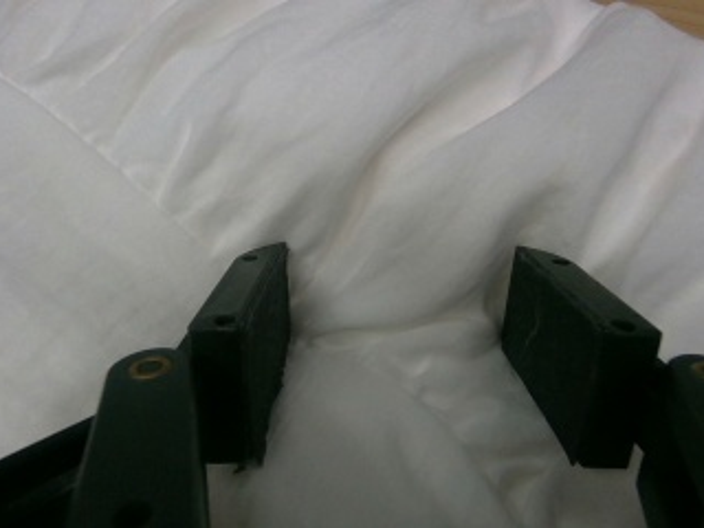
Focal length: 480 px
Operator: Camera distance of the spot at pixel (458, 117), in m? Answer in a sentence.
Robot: Measured from the camera, the spot at pixel (458, 117) is 0.139 meters away.
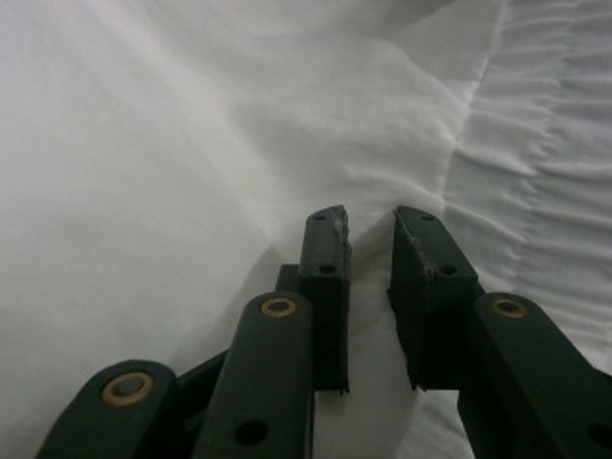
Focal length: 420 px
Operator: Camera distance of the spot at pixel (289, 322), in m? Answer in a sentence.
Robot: Measured from the camera, the spot at pixel (289, 322) is 0.069 meters away.
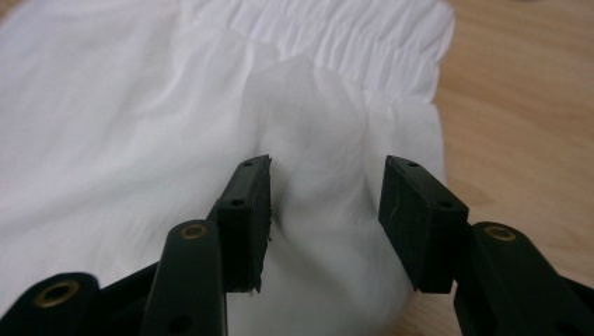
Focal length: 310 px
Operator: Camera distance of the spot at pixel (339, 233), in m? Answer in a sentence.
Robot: Measured from the camera, the spot at pixel (339, 233) is 0.099 meters away.
